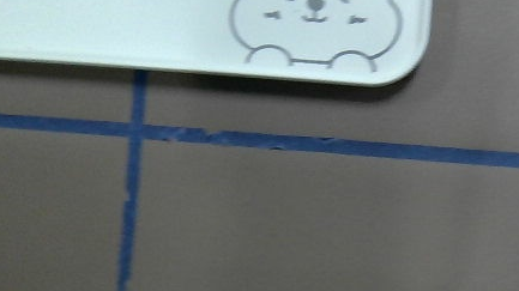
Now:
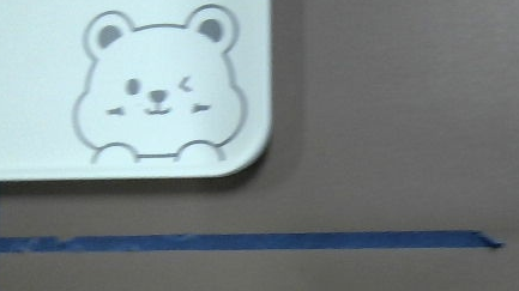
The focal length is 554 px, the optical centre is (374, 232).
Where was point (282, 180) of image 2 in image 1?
[428, 97]
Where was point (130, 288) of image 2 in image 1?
[270, 184]
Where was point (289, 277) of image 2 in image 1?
[426, 190]
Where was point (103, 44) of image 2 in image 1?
out of view
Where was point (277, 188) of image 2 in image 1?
[423, 105]
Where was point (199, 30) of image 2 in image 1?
out of view
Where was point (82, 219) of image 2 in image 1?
[230, 115]
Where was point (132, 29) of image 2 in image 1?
out of view
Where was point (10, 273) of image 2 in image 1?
[155, 159]
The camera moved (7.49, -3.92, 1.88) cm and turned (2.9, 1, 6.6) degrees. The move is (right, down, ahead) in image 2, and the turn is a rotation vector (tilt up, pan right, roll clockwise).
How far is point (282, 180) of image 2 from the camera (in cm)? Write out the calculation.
Match in image 1: (428, 97)
Lens distortion: small
Without the rotation = (428, 97) rotated by (-2.9, -1, -6.6) degrees = (404, 122)
Shift in x = 404 - 282 = 122 px
Pixels from centre = 404 - 374 = 30 px
Depth = (focal length · move right - pixels from centre · move ahead) / shift = (554 · 7.49 - 30 · 1.88) / 122 = (4149.46 - 56.4) / 122 = 4093.06 / 122 = 33.5 cm
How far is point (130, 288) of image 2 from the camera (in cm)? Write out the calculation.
Match in image 1: (270, 184)
Lens distortion: small
Without the rotation = (270, 184) rotated by (-2.9, -1, -6.6) degrees = (257, 225)
Shift in x = 257 - 130 = 127 px
Pixels from centre = 257 - 374 = -117 px
Depth = (focal length · move right - pixels from centre · move ahead) / shift = (554 · 7.49 - (-117) · 1.88) / 127 = (4149.46 - (-219.96)) / 127 = 4369.42 / 127 = 34.4 cm
